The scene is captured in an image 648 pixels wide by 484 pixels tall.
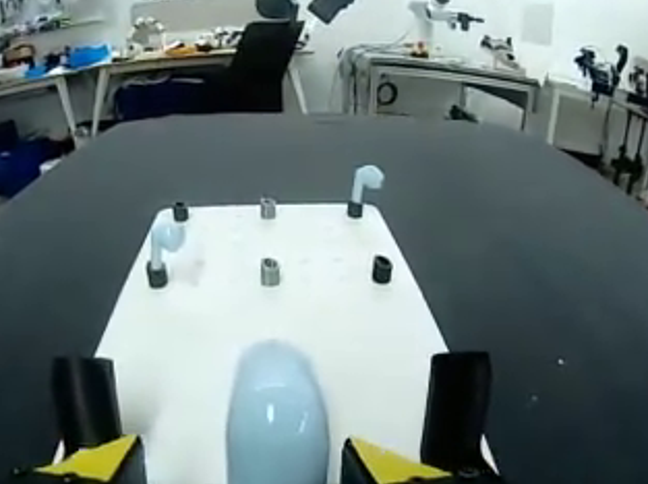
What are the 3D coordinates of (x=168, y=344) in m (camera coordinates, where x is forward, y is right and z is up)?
(0.182, -0.069, -0.046)

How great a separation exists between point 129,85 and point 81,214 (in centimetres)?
246.1

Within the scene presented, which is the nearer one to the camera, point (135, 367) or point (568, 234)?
point (135, 367)

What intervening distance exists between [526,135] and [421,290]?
1.777 feet

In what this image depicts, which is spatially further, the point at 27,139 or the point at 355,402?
the point at 27,139

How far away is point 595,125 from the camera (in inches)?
122.92

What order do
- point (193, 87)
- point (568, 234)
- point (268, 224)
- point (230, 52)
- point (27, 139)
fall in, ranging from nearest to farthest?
point (268, 224), point (568, 234), point (193, 87), point (230, 52), point (27, 139)

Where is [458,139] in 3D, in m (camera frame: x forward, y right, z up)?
(0.573, 0.188, 0.141)

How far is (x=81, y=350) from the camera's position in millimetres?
184

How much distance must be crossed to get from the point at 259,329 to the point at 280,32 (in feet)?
6.263

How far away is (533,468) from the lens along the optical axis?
14.3 cm

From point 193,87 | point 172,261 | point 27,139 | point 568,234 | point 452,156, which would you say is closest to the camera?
point 172,261

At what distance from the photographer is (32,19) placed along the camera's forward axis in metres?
2.424

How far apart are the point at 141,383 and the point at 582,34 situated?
144.47 inches

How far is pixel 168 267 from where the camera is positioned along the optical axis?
0.238 m

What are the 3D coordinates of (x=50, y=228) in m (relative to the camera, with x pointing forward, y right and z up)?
(0.298, -0.215, 0.014)

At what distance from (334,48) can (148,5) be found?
4.292 ft

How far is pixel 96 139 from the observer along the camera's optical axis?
536 mm

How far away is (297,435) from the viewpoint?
0.274 feet

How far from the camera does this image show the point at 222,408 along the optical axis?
0.503 feet

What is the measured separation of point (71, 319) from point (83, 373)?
4.25 inches

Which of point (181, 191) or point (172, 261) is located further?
point (181, 191)

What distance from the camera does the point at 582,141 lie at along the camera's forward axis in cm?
319.2
